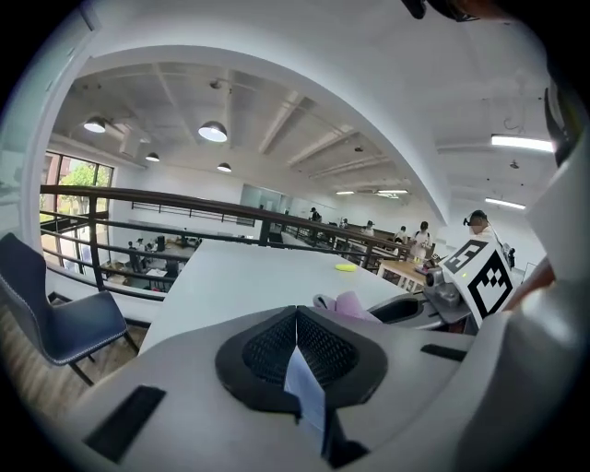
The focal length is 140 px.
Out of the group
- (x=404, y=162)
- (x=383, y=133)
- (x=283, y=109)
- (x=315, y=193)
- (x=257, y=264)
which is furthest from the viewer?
(x=315, y=193)

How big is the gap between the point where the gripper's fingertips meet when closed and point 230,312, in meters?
0.259

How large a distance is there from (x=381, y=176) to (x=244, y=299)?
615.4 cm

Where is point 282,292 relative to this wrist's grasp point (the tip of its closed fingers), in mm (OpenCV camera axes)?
(-47, 122, 312)

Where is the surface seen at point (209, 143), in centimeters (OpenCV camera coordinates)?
(-358.6, -398.4, 466.7)

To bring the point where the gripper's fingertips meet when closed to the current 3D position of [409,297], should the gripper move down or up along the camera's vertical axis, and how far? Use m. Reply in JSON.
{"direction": "down", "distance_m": 0.032}

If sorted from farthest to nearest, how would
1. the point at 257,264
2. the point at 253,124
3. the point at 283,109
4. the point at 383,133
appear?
the point at 253,124 → the point at 283,109 → the point at 383,133 → the point at 257,264

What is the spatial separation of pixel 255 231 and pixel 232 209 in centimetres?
614.4

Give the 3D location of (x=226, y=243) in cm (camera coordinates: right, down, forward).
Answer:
(-40.1, 3.7, 76.7)

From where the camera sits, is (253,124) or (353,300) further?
(253,124)

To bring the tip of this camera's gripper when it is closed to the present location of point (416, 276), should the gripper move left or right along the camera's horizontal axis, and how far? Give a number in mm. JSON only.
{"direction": "right", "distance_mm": 1220}

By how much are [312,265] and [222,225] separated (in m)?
6.494

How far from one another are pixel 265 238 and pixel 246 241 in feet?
0.460

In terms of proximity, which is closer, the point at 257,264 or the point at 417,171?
the point at 257,264

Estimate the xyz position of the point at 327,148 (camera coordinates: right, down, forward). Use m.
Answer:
(1.151, -3.103, 4.311)

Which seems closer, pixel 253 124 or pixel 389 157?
pixel 389 157

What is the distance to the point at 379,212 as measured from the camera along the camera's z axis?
5677 millimetres

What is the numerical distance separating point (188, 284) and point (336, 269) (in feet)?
2.304

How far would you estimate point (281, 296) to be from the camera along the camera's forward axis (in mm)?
401

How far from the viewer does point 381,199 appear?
18.491ft

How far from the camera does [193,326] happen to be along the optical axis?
204 mm

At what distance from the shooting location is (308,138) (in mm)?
4192

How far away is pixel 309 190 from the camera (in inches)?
265.55

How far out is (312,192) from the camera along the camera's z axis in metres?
6.771

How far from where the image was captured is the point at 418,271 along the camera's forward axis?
1.226 meters

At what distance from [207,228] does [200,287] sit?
6.697m

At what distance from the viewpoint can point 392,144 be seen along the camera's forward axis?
1.357 m
